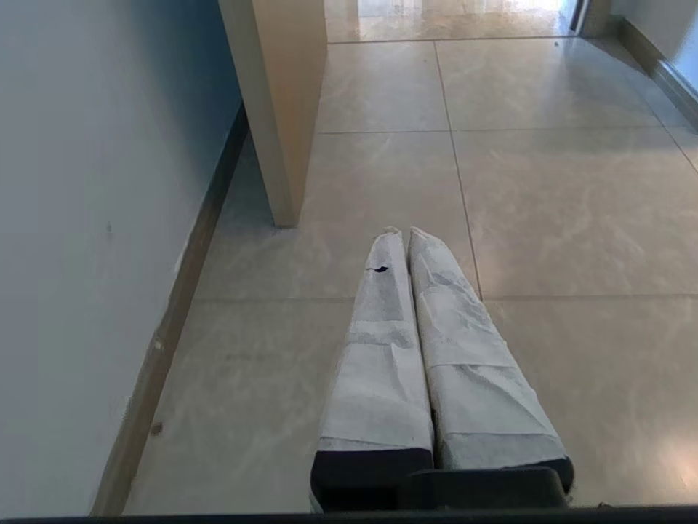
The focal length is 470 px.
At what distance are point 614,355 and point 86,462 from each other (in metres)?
0.88

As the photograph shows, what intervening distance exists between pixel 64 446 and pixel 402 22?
187.6 centimetres

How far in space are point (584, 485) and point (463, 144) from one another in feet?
3.02

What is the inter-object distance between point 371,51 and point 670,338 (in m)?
1.39

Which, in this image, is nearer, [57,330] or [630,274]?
[57,330]

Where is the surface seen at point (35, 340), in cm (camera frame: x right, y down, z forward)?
(-36.7, 9.3, 56.7)

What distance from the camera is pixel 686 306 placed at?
917 millimetres

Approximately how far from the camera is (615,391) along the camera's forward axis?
2.641 ft

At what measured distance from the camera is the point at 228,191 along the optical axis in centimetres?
124.4

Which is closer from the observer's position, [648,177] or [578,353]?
[578,353]

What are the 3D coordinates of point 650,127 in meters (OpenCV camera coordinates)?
(0.866, -0.385, 1.339)

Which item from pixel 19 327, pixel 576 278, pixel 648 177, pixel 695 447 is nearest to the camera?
pixel 19 327

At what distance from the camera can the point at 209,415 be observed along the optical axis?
82.4 cm

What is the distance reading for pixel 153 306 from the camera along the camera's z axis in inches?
34.06

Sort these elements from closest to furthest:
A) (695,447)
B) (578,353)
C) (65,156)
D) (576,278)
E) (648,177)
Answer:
(65,156) → (695,447) → (578,353) → (576,278) → (648,177)

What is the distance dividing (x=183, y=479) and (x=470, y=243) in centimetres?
73.1

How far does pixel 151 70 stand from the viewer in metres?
0.87

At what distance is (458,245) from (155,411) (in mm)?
689

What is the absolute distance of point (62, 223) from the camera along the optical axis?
621 millimetres

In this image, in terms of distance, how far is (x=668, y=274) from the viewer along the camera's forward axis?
0.97 m

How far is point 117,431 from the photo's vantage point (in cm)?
73.5

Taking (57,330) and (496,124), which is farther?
(496,124)

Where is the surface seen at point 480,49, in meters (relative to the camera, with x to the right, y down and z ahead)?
(0.480, -0.773, 1.730)
